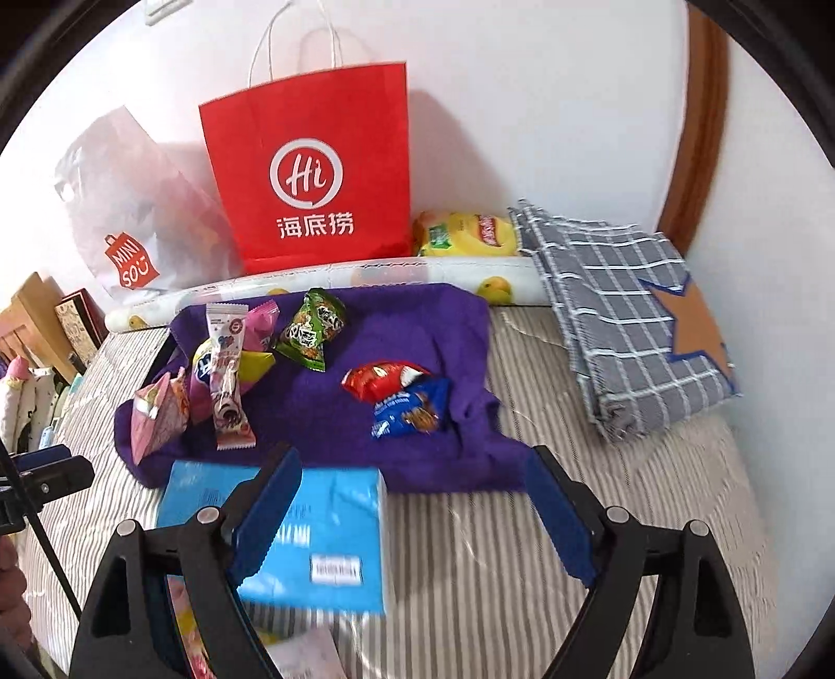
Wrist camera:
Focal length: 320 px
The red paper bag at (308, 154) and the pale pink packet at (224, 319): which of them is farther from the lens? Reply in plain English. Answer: Of the red paper bag at (308, 154) and the pale pink packet at (224, 319), the more remote from the camera is the red paper bag.
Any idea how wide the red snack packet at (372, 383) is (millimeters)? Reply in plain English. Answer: The breadth of the red snack packet at (372, 383) is about 29 mm.
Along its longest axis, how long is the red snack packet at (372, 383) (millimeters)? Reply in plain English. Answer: Lengthwise, the red snack packet at (372, 383) comes in at around 54 mm.
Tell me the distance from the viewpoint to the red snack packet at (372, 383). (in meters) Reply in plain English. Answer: The camera sees the red snack packet at (372, 383) at a depth of 0.252 m.
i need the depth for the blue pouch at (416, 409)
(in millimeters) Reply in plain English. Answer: In camera coordinates, the blue pouch at (416, 409) has a depth of 249 mm.
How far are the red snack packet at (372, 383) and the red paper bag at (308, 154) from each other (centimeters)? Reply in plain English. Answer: The vector from the red snack packet at (372, 383) to the red paper bag at (308, 154) has a length of 24.4 cm.
